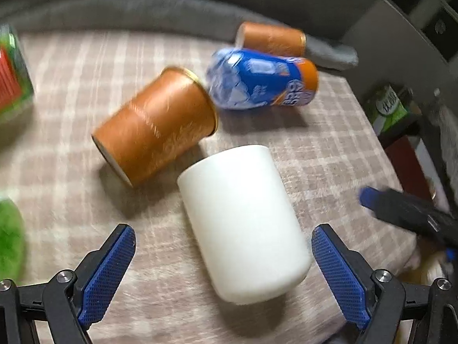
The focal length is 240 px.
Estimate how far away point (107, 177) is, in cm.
18.6
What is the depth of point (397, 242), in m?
0.274
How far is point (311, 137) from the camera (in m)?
0.302
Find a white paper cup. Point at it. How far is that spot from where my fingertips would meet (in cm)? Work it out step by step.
Where the fingertips would meet: at (223, 223), depth: about 13.1 cm
White paper cup: at (254, 250), depth: about 13.3 cm
Forward = object depth - fingertip depth = 13.3 - 13.1 = 0.2 cm
Right of the fingertips: about 1.9 cm
Down from the fingertips: about 1.8 cm
Straight-line distance = sqrt(forward^2 + right^2 + down^2) = sqrt(0.2^2 + 1.9^2 + 1.8^2) = 2.6 cm
